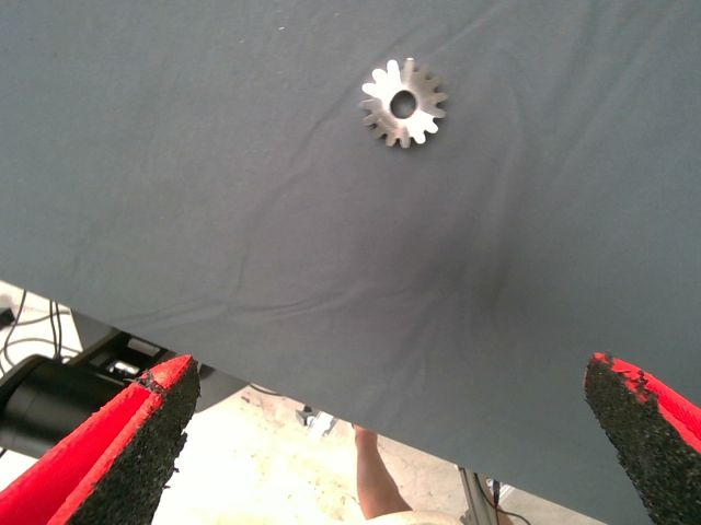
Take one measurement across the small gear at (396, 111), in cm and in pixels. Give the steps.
Real size ~ 5.1 cm
Endpoints: (380, 136), (427, 68)
Size in pixels = sqrt((427 - 380)**2 + (136 - 68)**2) = 83 px
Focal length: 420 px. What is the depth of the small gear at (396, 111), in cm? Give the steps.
Distance = focal length * real size / size in pixels = 420 * 5.1 / 83 = 25.8 cm
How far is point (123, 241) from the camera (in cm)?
31.7
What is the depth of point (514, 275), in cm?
32.9
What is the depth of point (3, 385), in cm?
54.8
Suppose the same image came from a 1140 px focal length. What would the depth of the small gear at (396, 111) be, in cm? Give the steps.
Distance = focal length * real size / size in pixels = 1140 * 5.1 / 83 = 70.0 cm
